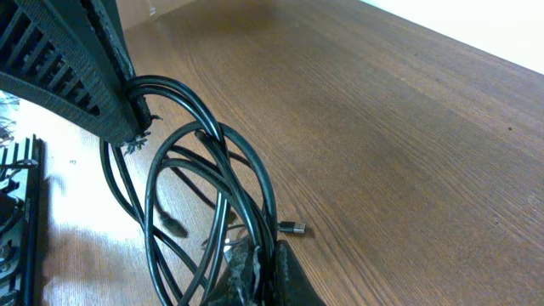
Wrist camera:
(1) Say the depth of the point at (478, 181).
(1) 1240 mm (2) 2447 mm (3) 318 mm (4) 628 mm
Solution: 3
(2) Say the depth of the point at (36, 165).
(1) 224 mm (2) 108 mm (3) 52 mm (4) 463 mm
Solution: 4
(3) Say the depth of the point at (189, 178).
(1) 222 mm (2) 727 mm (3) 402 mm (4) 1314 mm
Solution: 3
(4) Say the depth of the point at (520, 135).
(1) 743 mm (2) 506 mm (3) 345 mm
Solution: 3
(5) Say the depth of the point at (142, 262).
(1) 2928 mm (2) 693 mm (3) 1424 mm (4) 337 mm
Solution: 4
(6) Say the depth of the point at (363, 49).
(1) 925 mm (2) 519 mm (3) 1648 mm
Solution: 2
